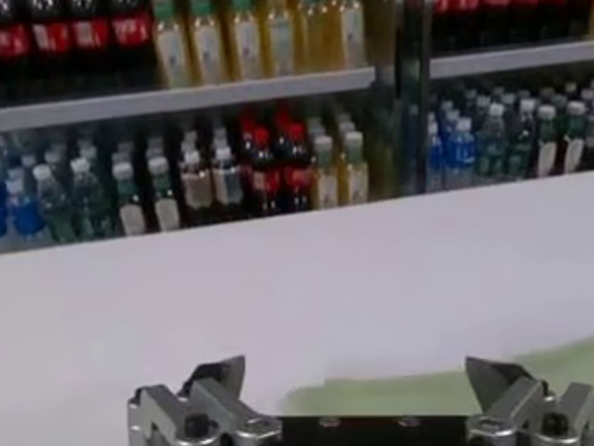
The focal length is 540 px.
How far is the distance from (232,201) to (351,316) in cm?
88.9

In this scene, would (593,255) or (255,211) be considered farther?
(255,211)

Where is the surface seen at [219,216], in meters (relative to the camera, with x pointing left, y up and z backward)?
(0.172, 0.014, -1.233)

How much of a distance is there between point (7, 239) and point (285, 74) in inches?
26.56

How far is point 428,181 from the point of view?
4.173 feet

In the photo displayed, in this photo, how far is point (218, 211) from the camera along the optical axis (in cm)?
123.0

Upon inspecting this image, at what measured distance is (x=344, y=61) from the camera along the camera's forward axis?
1140mm

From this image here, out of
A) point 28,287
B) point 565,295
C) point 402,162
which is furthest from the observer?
point 402,162

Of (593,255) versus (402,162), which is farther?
(402,162)

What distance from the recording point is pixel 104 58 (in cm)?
106.9

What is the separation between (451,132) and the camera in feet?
4.17

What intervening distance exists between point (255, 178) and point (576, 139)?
2.606 ft

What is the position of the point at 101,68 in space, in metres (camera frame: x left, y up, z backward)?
(0.379, 0.300, -1.079)

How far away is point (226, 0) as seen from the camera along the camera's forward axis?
1.08m

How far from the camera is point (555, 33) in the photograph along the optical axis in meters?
1.21

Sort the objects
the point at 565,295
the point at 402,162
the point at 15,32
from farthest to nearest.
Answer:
the point at 402,162, the point at 15,32, the point at 565,295

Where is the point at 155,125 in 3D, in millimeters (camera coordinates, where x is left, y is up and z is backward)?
(341, 234, -1340)

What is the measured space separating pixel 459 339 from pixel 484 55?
0.99m

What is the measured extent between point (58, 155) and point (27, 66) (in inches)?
7.93

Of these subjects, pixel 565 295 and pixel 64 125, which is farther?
pixel 64 125

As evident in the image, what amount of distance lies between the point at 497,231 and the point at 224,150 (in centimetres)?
83.9

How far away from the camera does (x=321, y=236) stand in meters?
0.44

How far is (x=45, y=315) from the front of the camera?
0.38 m
